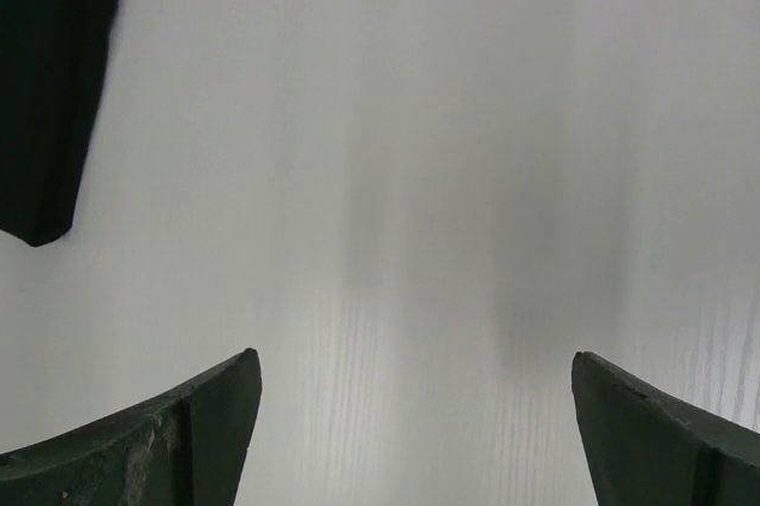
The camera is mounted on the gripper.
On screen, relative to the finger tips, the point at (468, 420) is lower.
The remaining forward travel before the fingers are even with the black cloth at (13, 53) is 0.294 metres.
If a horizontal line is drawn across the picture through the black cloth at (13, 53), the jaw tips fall below it.
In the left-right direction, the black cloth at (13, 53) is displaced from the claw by 0.298 metres left.
